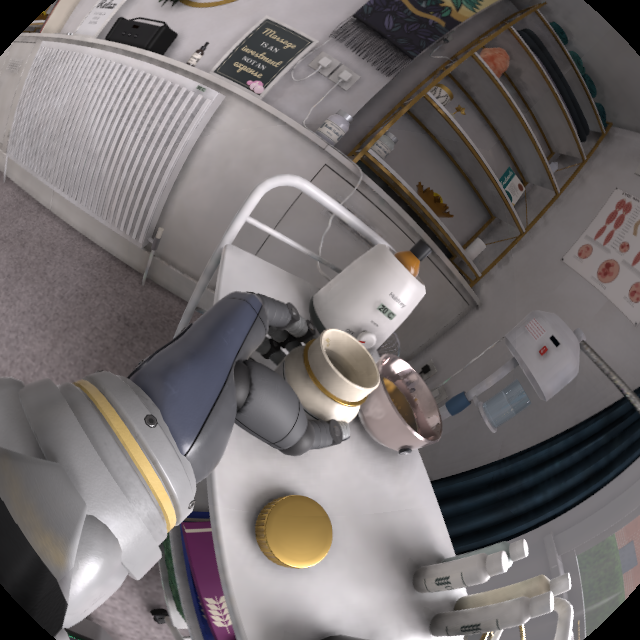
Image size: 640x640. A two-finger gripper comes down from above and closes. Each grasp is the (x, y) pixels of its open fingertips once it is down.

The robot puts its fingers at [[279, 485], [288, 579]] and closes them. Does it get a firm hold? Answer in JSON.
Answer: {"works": true}

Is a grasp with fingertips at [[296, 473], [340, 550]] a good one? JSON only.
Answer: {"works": false, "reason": "slips"}

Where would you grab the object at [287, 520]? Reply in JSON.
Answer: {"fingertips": [[287, 485], [297, 579]]}

